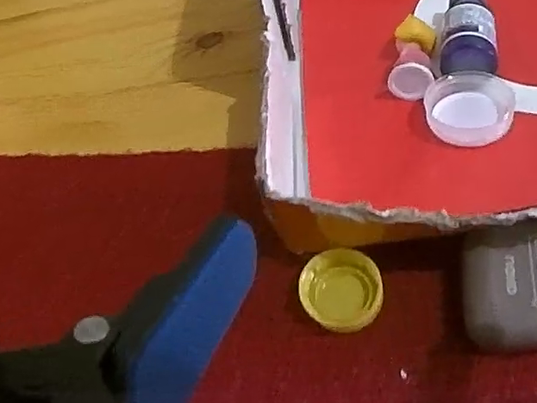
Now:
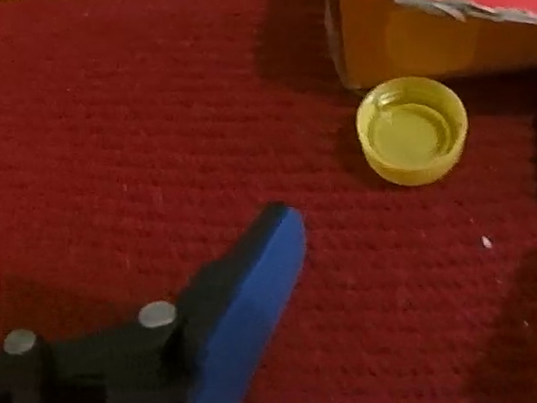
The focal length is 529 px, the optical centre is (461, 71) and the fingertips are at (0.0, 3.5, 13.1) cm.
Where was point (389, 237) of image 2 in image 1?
[329, 372]
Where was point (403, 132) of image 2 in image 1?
[335, 291]
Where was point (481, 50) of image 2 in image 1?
[388, 232]
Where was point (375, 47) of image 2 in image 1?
[307, 228]
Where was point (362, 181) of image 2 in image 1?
[307, 328]
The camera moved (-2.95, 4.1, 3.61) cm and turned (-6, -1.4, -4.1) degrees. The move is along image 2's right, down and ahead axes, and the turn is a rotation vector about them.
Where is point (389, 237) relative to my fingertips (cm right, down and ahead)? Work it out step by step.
In image 1: (329, 372)
Lens distortion: too large to triangulate
Depth by eye ~ 13.6 cm
Right of the camera ~ -1.9 cm
Down from the camera ~ 4.5 cm
Offset = (right, down, depth) - fingertips = (-1.9, 4.5, 13.6) - (0.0, 3.5, 13.1) = (-1.9, 1.0, 0.5) cm
Would the fingertips close on that exact spot? maybe
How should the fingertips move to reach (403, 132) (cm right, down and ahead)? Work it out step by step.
In image 1: (335, 291)
Lens distortion: too large to triangulate
Depth by eye ~ 14.9 cm
Right of the camera = (x - centre x) * depth / focal length = (403 - 461) * 14.9 / 529 = -1.6 cm
Down from the camera = (y - centre y) * depth / focal length = (132 - 71) * 14.9 / 529 = 1.7 cm
Offset = (right, down, depth) - fingertips = (-1.6, 1.7, 14.9) - (0.0, 3.5, 13.1) = (-1.6, -1.8, 1.8) cm
Would the fingertips close on that exact spot? no
